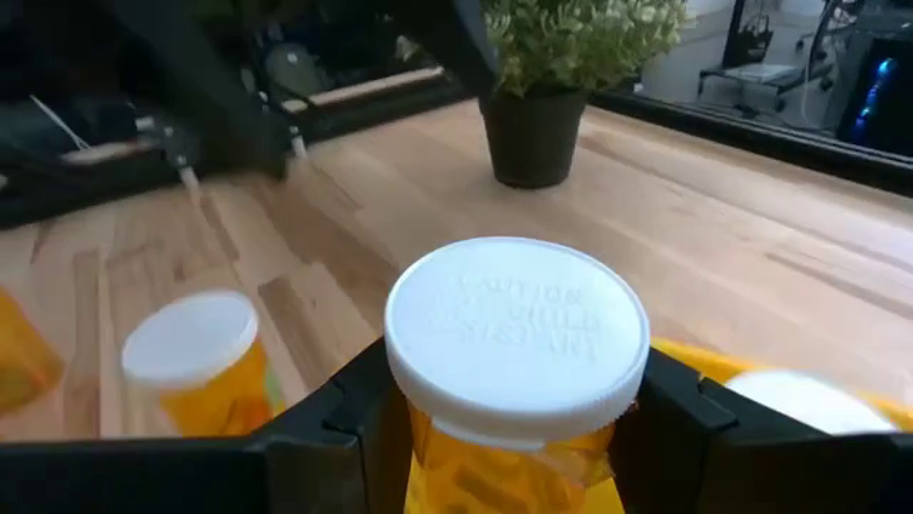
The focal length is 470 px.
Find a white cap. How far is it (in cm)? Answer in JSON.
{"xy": [518, 329], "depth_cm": 7.4}
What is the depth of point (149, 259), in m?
0.336
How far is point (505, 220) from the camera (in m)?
0.344
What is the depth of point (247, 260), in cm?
32.5
